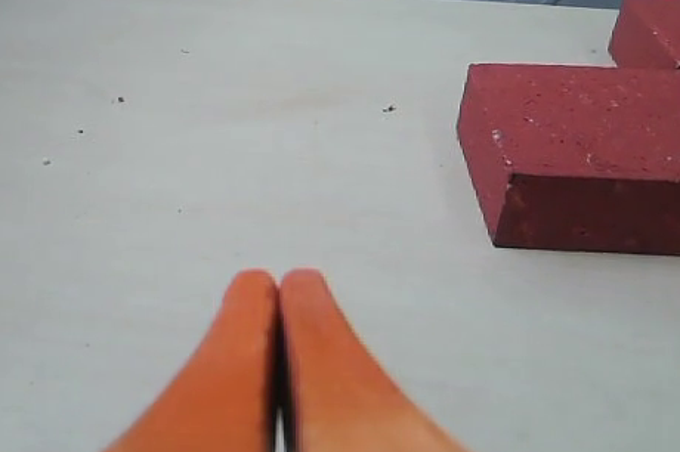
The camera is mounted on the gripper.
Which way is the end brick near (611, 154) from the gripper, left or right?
right
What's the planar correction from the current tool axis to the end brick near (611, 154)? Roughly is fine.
0.17 m right; 0.07 m down
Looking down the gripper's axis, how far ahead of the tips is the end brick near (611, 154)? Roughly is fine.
0.25 m
